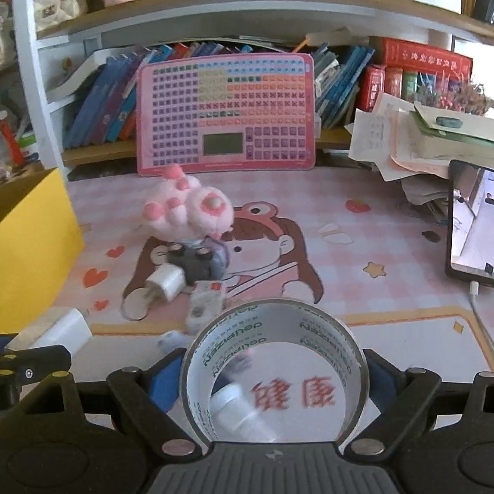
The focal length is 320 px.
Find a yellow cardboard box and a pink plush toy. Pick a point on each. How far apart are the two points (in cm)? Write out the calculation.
Yellow cardboard box: at (11, 242), depth ≈ 23.4 cm
Pink plush toy: at (183, 211), depth ≈ 33.9 cm
Difference in the image plane ≈ 15.9 cm
Depth difference = 33.9 − 23.4 = 10.5 cm
Distance = √(difference in the image plane² + depth difference²) = √(15.9² + 10.5²) = 19.1 cm
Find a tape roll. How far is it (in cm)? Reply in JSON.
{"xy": [272, 320], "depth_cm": 14.4}
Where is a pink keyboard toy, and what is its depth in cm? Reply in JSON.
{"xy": [243, 110], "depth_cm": 49.9}
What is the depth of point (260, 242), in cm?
38.3
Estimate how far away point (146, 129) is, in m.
0.502
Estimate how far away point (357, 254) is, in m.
0.367
